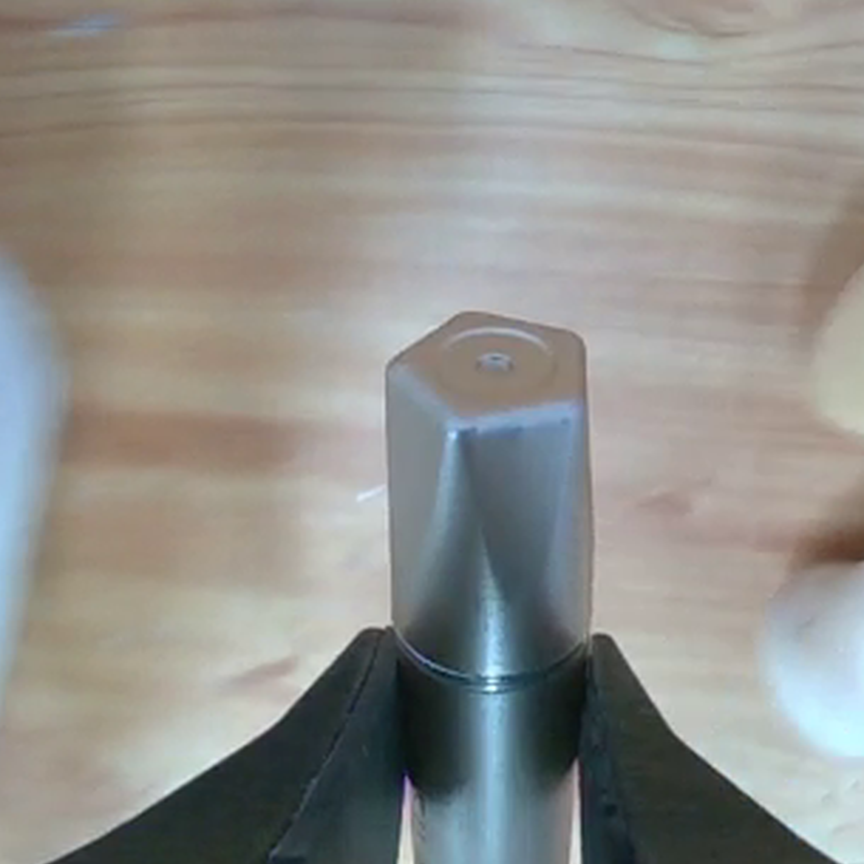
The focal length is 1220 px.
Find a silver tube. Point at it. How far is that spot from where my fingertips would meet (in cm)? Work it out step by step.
Where the fingertips would meet: at (489, 660), depth ~ 14.9 cm
Silver tube: at (485, 415), depth ~ 11.3 cm
Ahead = object depth - fingertip depth = 11.3 - 14.9 = -3.6 cm
Right of the fingertips ~ 0.1 cm
Down from the fingertips ~ -2.7 cm
Straight-line distance = sqrt(ahead**2 + right**2 + down**2) = sqrt((-3.6)**2 + 0.1**2 + (-2.7)**2) = 4.5 cm
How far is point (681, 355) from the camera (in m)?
0.235
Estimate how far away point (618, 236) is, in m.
0.226
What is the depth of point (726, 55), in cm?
20.7
